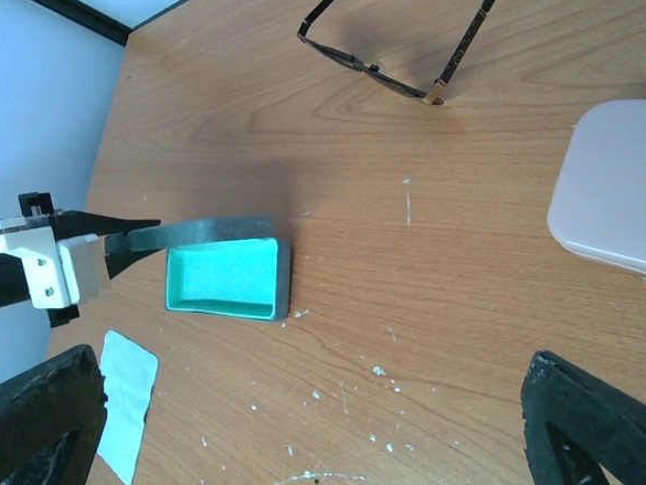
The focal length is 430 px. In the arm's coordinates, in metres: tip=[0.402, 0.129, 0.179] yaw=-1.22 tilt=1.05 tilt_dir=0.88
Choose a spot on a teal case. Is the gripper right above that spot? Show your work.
Teal case: at (235, 277)
Going straight down, the gripper lands at: (540, 373)
Error right in the picture ≈ -0.239 m
Error up in the picture ≈ 0.084 m
Picture right, in the arm's axes = (cos(yaw), sin(yaw)) = (cos(-1.22), sin(-1.22)) = (0.344, -0.939)
Picture up, in the arm's axes = (-sin(yaw), cos(yaw)) = (0.939, 0.344)
Move = error right × picture right + error up × picture up = -0.239 × (0.344, -0.939) + 0.084 × (0.939, 0.344) = (-0.003, 0.253) m
Goal = tip + move = (0.402, 0.129) + (-0.003, 0.253) = (0.399, 0.382) m
Distance to move = √((-0.003)² + 0.253²) = 0.253 m
Lined up (within 0.02 m)? 0.253 ≥ 0.02, so no
